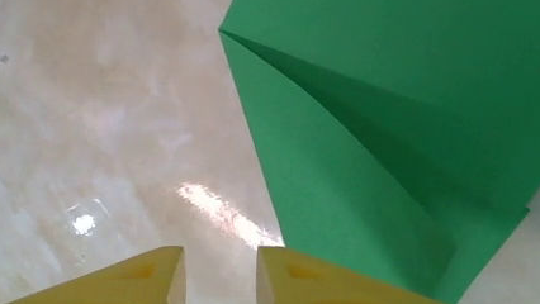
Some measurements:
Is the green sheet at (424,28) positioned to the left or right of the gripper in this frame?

Right

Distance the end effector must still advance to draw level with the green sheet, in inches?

2.2 inches

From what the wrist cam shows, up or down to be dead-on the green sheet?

Up

